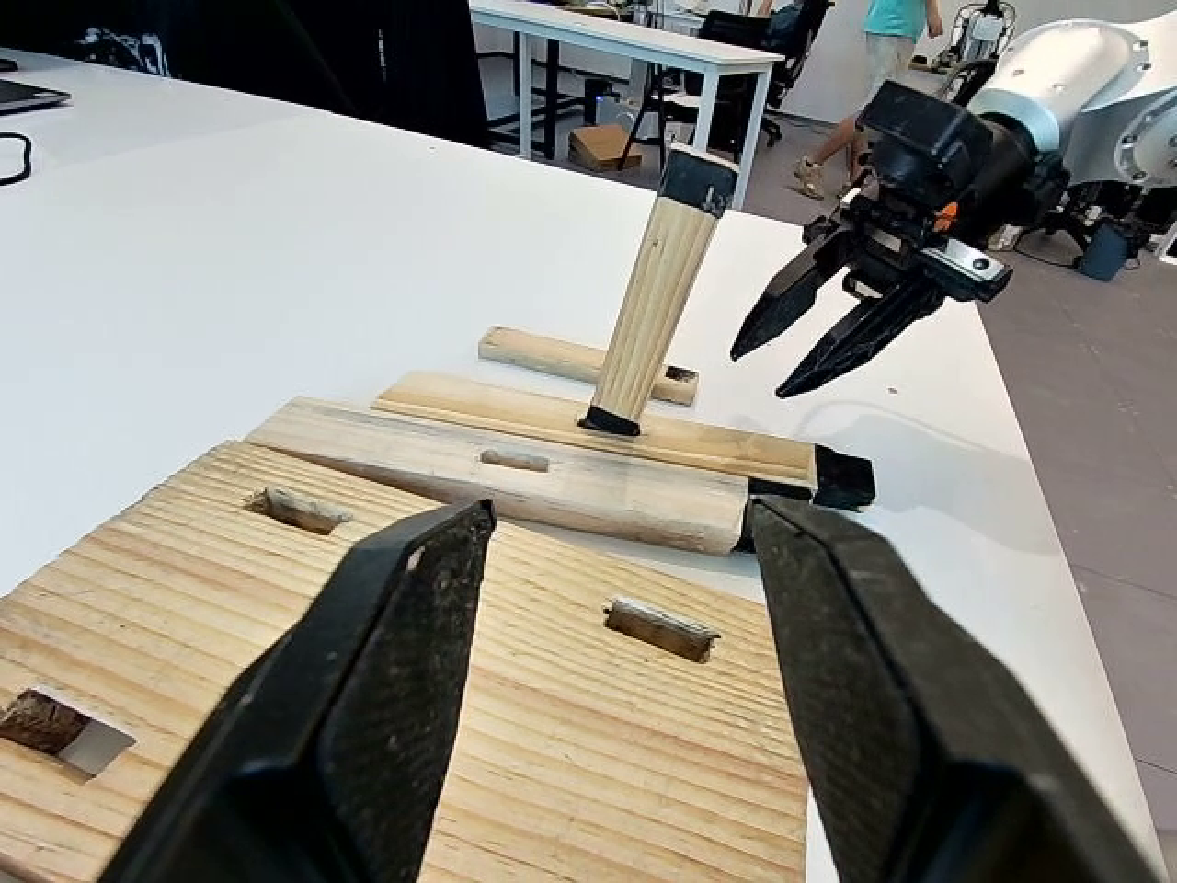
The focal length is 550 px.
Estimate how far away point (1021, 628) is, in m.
0.244
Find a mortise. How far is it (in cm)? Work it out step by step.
Location: (297, 510)
Edge pixels: (255, 496), (337, 524)
Size in pixels = √((337 - 255)² + (524 - 496)²) = 87 px
True size ≈ 3.3 cm
Depth = focal length × true size / size in pixels = 550 × 3.3 / 87 = 20.9 cm
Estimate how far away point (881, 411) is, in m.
0.360
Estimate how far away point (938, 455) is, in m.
0.334
